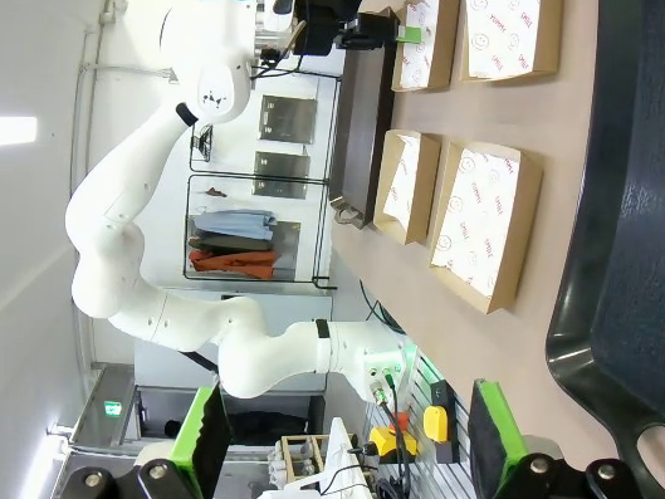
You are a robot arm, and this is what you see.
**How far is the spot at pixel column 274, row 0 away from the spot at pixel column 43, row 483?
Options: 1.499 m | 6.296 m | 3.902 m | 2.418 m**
3.902 m

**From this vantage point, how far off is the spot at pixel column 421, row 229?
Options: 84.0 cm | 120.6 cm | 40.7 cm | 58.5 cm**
58.5 cm

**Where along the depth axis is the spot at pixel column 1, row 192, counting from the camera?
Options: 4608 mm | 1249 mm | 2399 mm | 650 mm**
2399 mm

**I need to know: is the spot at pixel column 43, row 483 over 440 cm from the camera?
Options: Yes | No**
No

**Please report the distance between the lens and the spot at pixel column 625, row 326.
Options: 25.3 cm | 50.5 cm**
25.3 cm

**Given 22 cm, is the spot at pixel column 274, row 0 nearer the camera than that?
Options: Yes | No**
No

